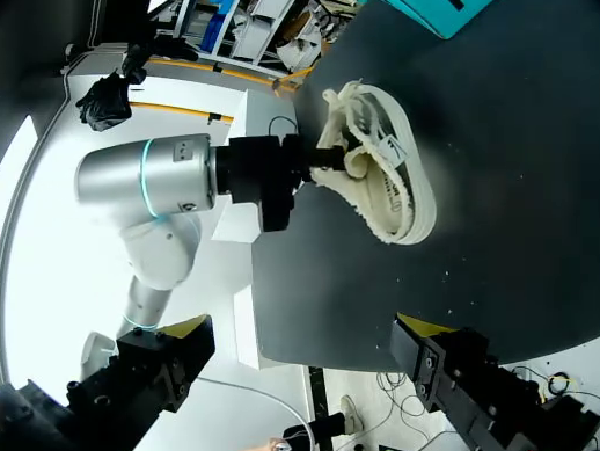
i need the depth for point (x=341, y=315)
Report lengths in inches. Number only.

14.7

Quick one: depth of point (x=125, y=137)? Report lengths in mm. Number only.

1451

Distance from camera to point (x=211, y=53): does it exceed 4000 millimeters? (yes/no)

No.

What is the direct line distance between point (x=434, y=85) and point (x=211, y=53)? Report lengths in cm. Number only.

236.3

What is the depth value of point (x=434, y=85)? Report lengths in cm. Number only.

24.5

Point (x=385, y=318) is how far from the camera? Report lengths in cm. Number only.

29.3

